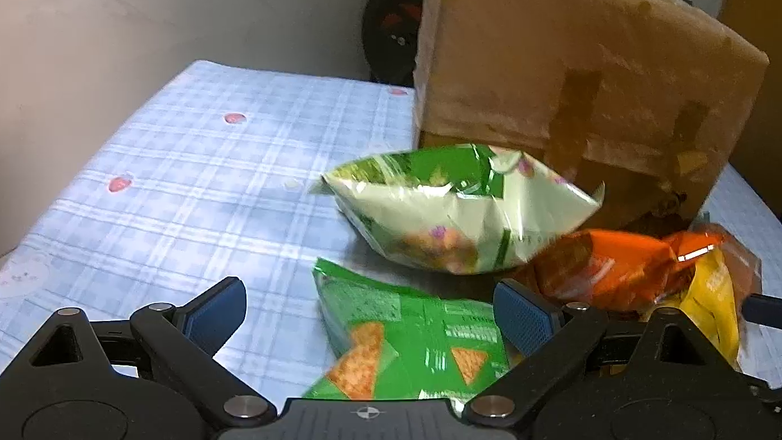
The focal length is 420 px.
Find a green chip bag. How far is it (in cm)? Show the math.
Pixel: (460, 210)
Edge pixels: (458, 145), (472, 273)
Span in the image = sqrt((472 - 458)^2 + (273 - 145)^2) = 129 px
Physical span ≈ 6.8 cm
Distance from the camera = focal length * physical span / span in the image = 420 * 6.8 / 129 = 22.1 cm
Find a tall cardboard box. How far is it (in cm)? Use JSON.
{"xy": [585, 68], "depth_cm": 22.6}
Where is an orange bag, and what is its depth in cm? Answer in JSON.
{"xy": [609, 270], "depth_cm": 16.7}
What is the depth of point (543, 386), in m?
0.06
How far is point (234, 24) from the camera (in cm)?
111.3
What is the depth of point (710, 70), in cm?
20.4
